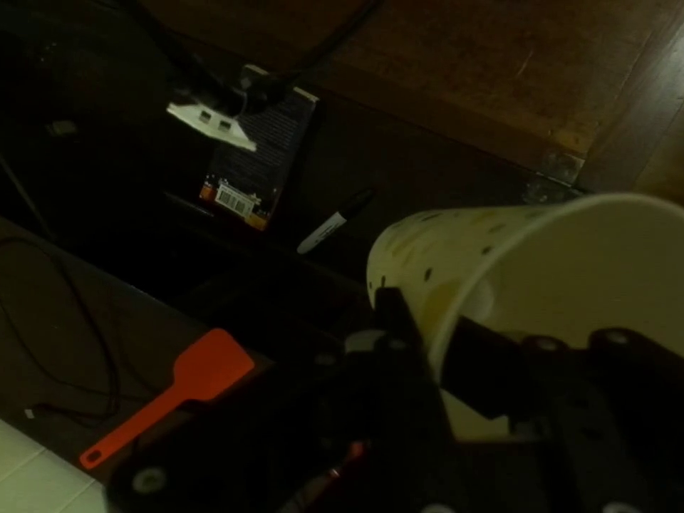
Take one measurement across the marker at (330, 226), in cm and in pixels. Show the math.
Physical size ≈ 13.8 cm
Endpoints: (300, 254), (373, 188)
Size in the image = √((373 − 300)² + (254 − 188)²) = 98 px
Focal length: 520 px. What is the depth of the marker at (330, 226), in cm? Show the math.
Distance = focal length × physical size / size in the image = 520 × 13.8 / 98 = 73.2 cm
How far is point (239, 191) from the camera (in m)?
0.721
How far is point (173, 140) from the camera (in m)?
0.772
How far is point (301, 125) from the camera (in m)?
0.668
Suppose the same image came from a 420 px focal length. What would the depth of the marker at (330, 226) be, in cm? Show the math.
Distance = focal length × physical size / size in the image = 420 × 13.8 / 98 = 59.1 cm
